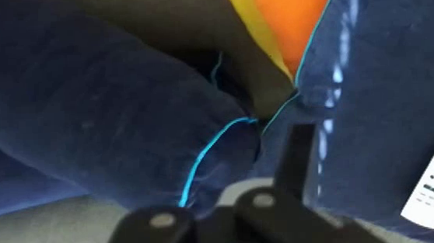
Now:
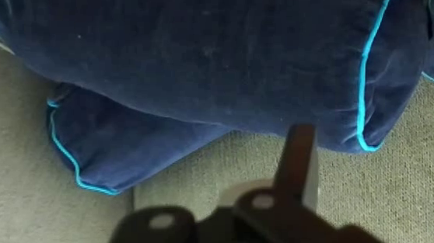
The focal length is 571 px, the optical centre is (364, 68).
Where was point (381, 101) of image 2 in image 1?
[202, 195]
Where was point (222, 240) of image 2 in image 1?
on the gripper
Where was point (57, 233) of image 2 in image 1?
out of view
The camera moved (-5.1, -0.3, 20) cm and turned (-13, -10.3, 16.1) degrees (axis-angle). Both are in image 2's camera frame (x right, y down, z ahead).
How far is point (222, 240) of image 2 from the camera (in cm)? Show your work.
Same point in image 1: it moves with the camera, so can't triangulate
Estimated depth ~ 11.1 cm
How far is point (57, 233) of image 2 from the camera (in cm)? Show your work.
Same point in image 1: out of view, so can't triangulate
Estimated depth ~ 68.9 cm
